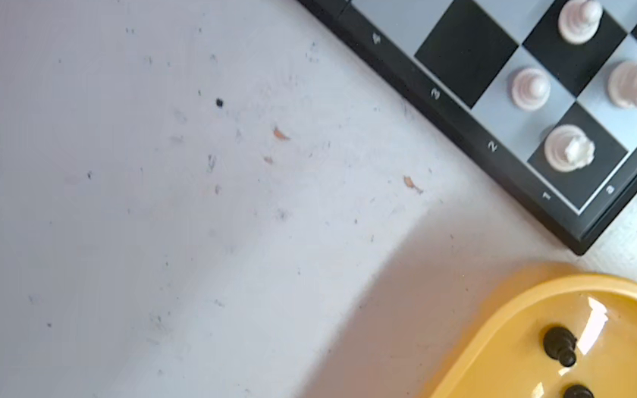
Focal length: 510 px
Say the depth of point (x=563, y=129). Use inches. 7.7 in.
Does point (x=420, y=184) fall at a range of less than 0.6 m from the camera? Yes.
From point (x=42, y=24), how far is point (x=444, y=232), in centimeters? 19.7 cm.
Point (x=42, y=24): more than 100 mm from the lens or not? Yes.
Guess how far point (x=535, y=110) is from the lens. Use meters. 0.204 m.
